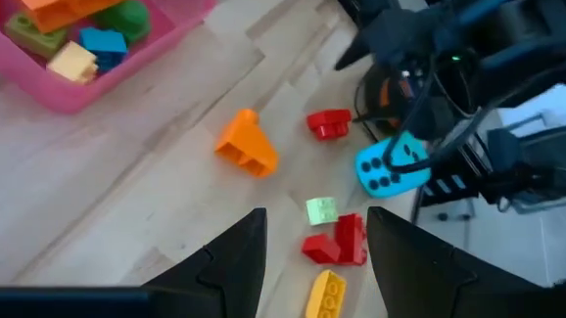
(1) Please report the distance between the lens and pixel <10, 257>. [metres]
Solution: The camera is 0.219 metres from pixel <10, 257>.
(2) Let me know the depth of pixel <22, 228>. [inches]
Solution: Looks like 9.0 inches.
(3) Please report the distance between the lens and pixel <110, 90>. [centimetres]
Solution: Depth: 29.4 centimetres.
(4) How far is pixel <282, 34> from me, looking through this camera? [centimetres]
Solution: About 48.0 centimetres from the camera.
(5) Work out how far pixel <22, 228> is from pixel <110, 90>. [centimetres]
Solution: Best guess: 13.3 centimetres.
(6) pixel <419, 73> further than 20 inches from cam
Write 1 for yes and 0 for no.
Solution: 0
